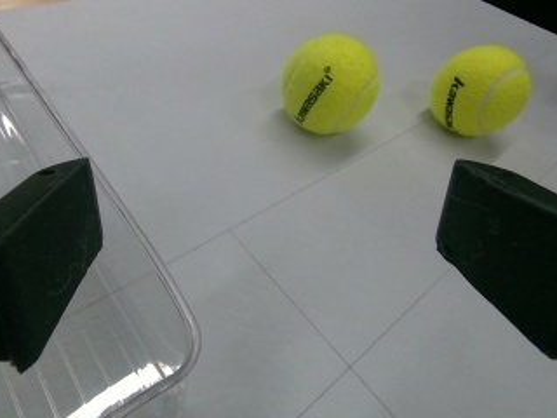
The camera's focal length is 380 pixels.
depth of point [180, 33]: 33.6cm
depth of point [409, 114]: 32.7cm
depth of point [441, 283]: 21.8cm
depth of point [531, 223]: 7.2cm
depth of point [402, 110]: 32.8cm
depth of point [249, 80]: 30.7cm
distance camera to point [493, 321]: 20.9cm
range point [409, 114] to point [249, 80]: 13.7cm
